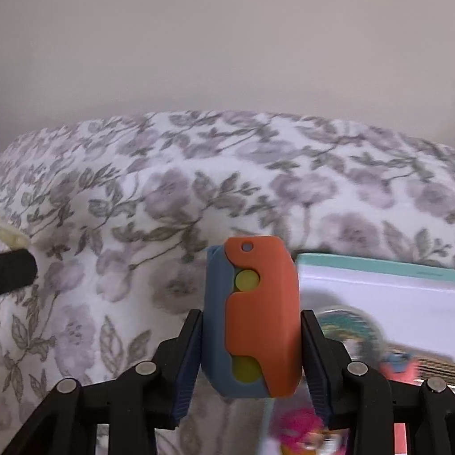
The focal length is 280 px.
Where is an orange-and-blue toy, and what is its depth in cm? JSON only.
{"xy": [251, 339], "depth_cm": 10.2}
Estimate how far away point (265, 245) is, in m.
0.116
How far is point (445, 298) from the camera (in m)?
0.197
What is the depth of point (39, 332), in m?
0.225
